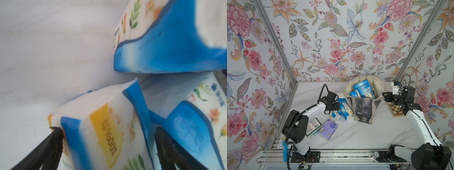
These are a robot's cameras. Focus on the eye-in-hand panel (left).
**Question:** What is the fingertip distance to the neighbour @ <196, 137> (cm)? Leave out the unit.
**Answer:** 7.0

